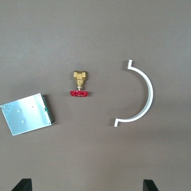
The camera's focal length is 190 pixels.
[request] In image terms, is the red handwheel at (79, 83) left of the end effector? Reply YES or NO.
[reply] YES
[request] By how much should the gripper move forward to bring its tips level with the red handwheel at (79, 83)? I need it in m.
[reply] 0.389 meters more.
